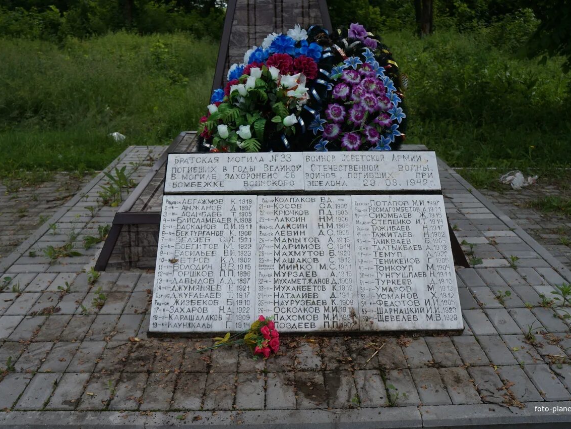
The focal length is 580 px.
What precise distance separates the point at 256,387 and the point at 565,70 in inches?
280

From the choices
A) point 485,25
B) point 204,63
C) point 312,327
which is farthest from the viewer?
point 485,25

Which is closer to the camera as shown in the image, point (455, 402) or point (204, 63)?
point (455, 402)

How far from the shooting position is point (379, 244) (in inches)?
144

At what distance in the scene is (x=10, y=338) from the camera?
3526mm

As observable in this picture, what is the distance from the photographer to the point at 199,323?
3.47 metres

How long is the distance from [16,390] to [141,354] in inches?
25.9

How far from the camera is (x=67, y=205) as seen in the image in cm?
606

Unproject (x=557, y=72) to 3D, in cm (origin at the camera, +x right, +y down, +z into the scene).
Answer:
(556, -289, 1167)

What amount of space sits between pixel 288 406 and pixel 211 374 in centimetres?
49

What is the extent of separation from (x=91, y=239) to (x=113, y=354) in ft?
6.03

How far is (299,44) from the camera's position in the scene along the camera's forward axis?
4561mm

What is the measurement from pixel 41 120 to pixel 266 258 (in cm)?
754

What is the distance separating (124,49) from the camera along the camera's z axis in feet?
47.2

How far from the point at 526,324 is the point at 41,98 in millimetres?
9014

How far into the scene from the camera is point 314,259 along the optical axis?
3595 mm

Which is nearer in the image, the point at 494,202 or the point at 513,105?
the point at 494,202

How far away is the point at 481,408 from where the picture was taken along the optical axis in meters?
2.86

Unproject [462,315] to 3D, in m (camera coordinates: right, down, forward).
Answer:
(1.13, 0.64, 3.64)

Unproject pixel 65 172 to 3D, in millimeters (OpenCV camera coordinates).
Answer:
(-2857, -541, 7536)

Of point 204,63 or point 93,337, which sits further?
point 204,63

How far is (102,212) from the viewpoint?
5.81 metres

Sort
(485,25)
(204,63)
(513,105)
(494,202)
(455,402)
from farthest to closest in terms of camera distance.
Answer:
(485,25)
(204,63)
(513,105)
(494,202)
(455,402)
